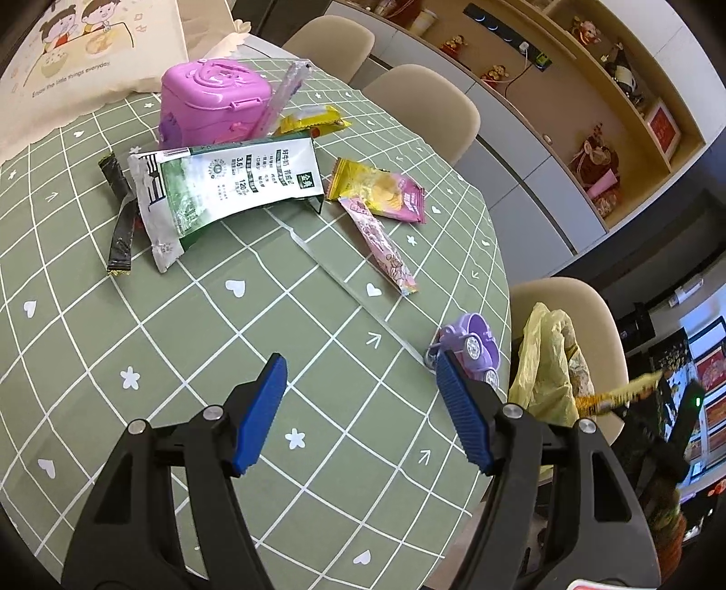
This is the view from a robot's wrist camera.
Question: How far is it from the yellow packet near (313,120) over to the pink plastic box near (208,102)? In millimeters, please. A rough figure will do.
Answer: 98 millimeters

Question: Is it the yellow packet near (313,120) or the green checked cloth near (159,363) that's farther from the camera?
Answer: the yellow packet

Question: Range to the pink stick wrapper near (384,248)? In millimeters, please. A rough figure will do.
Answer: 260 millimeters

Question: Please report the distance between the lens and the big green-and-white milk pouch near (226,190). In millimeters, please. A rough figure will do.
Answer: 176 millimeters

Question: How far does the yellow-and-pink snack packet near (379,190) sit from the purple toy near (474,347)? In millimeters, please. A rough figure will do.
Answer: 199 millimeters

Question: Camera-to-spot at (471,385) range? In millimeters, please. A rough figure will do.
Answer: 87 millimeters

